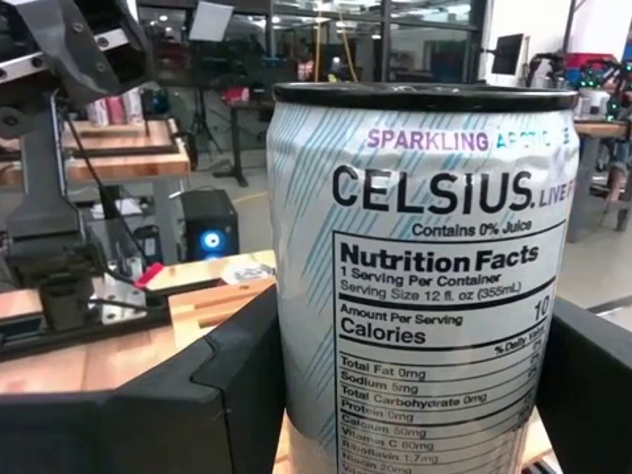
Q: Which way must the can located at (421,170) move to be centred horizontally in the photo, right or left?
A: left
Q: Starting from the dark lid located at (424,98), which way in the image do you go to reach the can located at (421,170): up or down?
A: down
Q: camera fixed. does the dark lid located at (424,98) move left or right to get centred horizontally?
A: left
